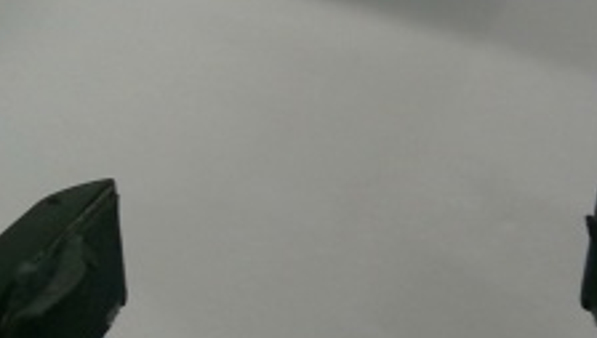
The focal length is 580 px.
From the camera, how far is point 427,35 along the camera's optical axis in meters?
0.214

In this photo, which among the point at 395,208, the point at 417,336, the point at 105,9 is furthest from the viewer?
the point at 105,9

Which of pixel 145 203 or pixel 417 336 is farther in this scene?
pixel 145 203

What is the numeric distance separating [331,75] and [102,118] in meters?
0.086

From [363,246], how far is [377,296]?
1.6 cm

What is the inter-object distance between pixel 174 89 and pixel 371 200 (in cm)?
8.7

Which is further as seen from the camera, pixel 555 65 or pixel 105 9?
pixel 105 9

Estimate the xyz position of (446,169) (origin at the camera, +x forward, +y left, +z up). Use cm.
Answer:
(18.6, -4.8, 0.0)

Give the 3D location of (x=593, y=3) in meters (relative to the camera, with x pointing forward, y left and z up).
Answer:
(0.213, -0.109, 0.061)

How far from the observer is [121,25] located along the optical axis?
237 mm

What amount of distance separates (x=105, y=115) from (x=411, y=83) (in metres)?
0.112

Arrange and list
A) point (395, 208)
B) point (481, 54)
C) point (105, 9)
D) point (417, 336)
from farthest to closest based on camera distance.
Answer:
point (105, 9) → point (481, 54) → point (395, 208) → point (417, 336)

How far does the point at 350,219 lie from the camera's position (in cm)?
18.1

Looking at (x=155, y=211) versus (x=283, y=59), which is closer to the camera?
(x=155, y=211)

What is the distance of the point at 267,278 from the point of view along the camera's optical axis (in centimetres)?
17.5

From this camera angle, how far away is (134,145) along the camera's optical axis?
0.677ft

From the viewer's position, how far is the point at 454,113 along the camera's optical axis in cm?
19.6

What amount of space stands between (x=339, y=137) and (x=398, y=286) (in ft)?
0.181

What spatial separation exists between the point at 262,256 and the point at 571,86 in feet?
0.390

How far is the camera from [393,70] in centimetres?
20.8

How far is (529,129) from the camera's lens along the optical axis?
19.0 cm

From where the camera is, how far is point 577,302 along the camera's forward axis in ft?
0.526

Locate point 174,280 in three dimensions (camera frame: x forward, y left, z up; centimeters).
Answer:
(17.8, 3.8, -3.5)
